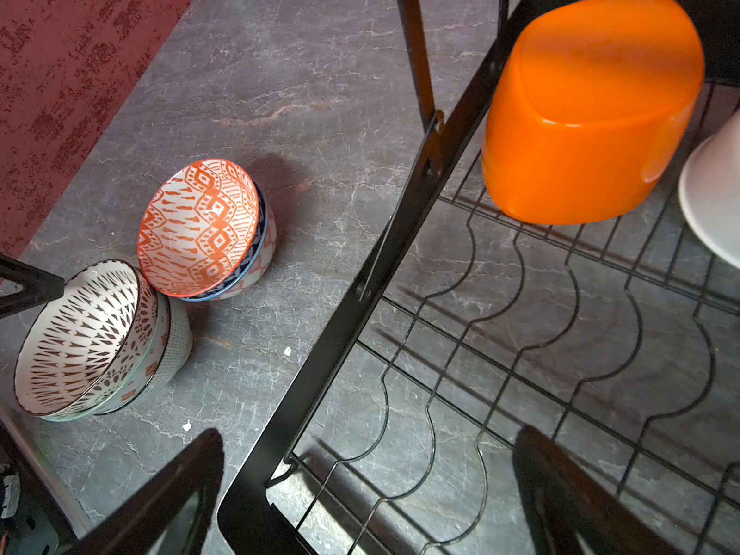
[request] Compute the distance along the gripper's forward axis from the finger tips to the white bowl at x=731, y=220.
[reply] 100 mm.
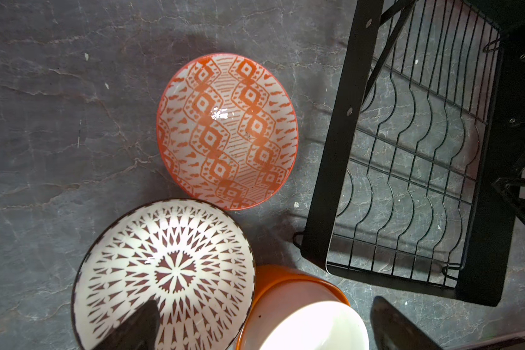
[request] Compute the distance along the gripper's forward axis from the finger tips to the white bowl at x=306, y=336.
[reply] 54 mm.
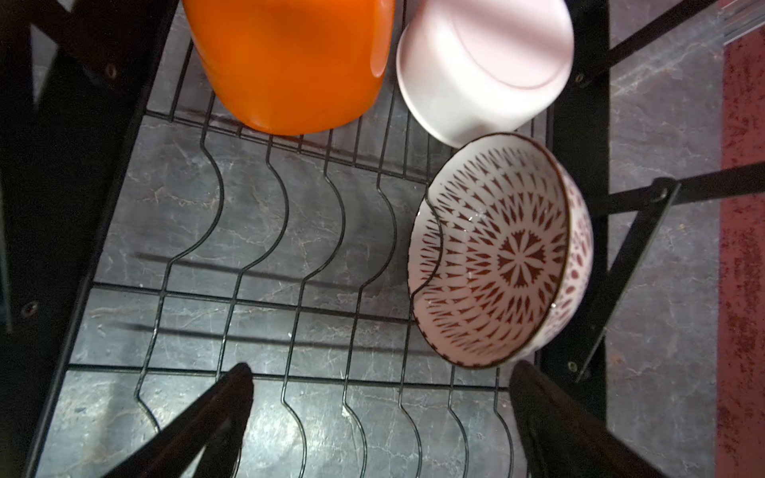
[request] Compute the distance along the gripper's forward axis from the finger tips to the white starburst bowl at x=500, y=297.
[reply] 68 mm.
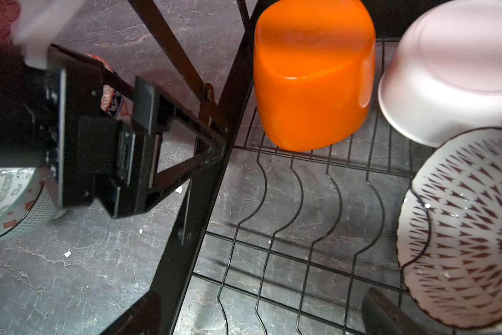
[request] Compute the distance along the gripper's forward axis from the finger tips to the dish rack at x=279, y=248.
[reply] 100 mm.
